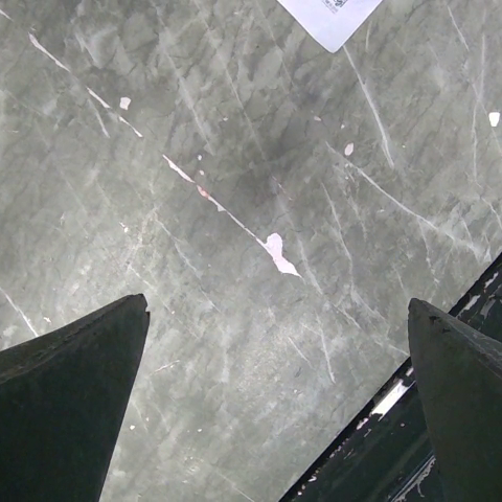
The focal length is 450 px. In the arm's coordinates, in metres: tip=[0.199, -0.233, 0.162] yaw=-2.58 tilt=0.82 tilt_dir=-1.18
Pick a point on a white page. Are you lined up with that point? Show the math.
White page: at (342, 20)
Where the gripper would land, going straight down: (244, 260)
Offset right in the picture ≈ 0.061 m
Offset up in the picture ≈ 0.153 m
Picture right, in the arm's axes = (cos(yaw), sin(yaw)) = (cos(-2.58), sin(-2.58)) = (-0.846, -0.533)
Picture up, in the arm's axes = (-sin(yaw), cos(yaw)) = (0.533, -0.846)
Move = offset right * picture right + offset up * picture up = 0.061 * (-0.846, -0.533) + 0.153 * (0.533, -0.846) = (0.030, -0.162) m
New position = tip + move = (0.199, -0.233) + (0.030, -0.162) = (0.229, -0.395) m
Length of the move = sqrt(0.030^2 + (-0.162)^2) = 0.165 m
Lined up (within 0.02 m)? 0.165 >= 0.02, so no
